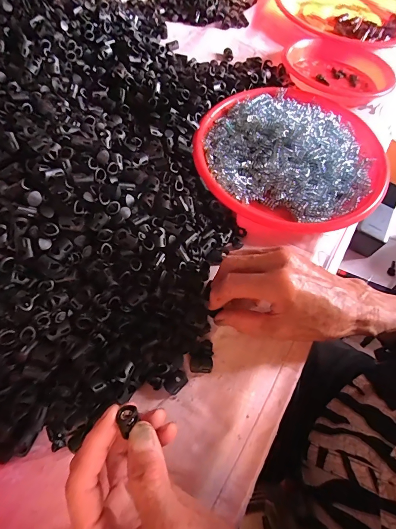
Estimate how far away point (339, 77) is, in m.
0.470
